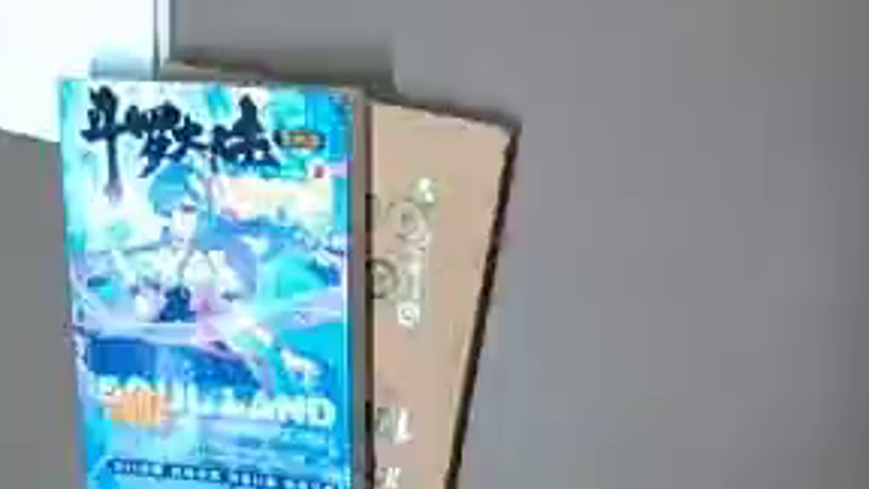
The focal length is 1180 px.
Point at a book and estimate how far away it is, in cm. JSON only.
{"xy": [212, 194], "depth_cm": 54.3}
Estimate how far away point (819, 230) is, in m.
0.56
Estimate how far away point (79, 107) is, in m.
0.54
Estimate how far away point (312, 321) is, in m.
0.55
